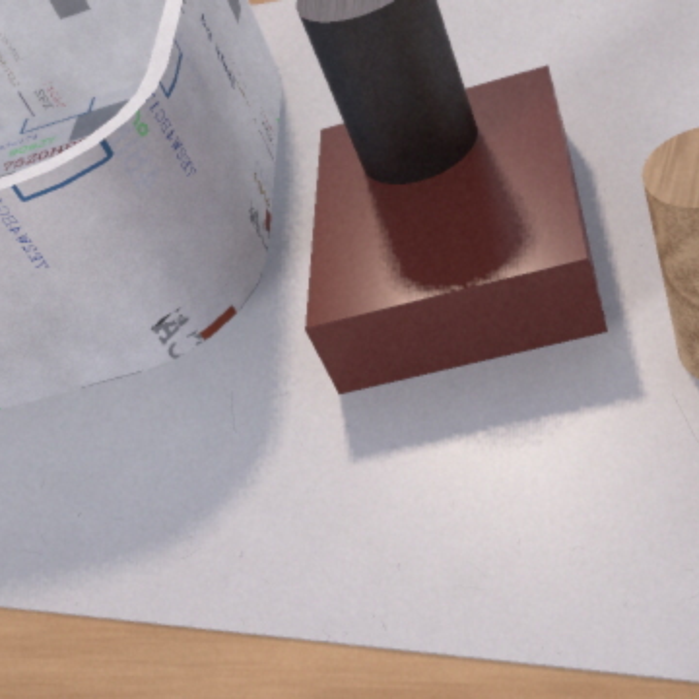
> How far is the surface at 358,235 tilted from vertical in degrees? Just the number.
90
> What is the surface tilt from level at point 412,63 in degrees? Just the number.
90
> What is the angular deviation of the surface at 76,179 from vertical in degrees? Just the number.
0
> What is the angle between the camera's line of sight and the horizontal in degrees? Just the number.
40
